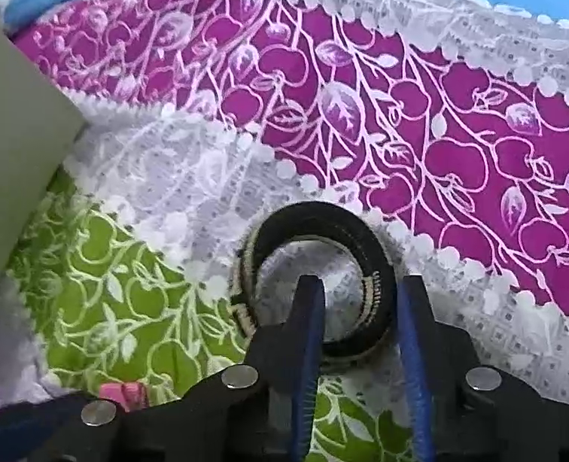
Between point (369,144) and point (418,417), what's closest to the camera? point (418,417)
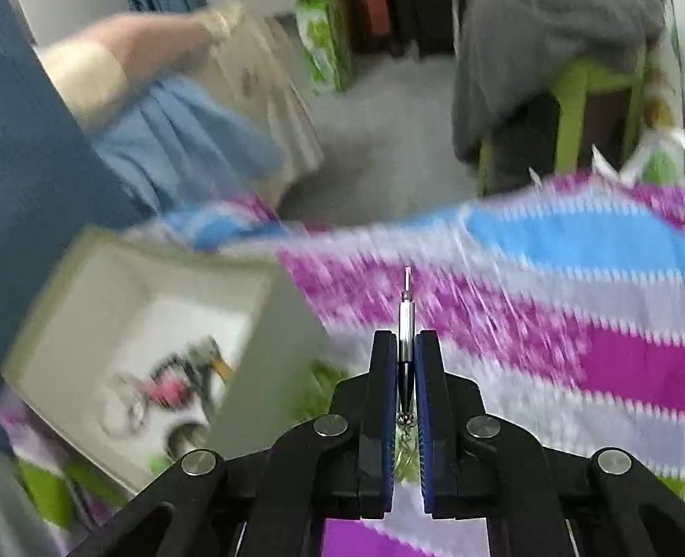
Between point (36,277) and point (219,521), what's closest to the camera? point (219,521)
